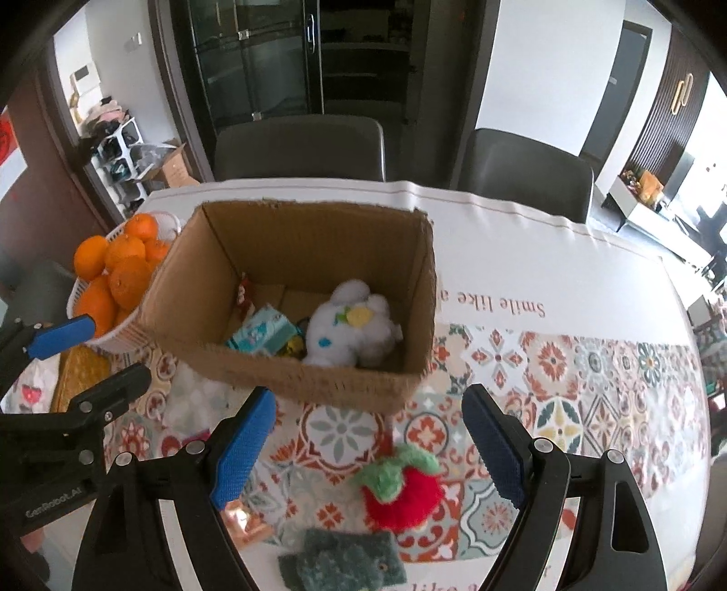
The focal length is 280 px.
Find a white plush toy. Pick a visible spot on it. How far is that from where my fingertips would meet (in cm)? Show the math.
Where the fingertips would meet: at (369, 390), depth ~ 12.9 cm
White plush toy: at (352, 329), depth ~ 26.3 cm
Ahead = object depth - fingertip depth = 26.3 - 12.9 = 13.4 cm
Right of the fingertips ~ -1.5 cm
Down from the fingertips ~ -2.1 cm
Straight-line distance = sqrt(ahead**2 + right**2 + down**2) = sqrt(13.4**2 + (-1.5)**2 + (-2.1)**2) = 13.6 cm
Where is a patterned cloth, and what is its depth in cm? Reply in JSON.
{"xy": [589, 394], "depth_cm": 29.3}
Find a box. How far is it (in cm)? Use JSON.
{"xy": [296, 251], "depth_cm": 29.0}
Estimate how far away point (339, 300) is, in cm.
30.4
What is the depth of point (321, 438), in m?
0.276
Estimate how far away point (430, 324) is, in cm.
17.7
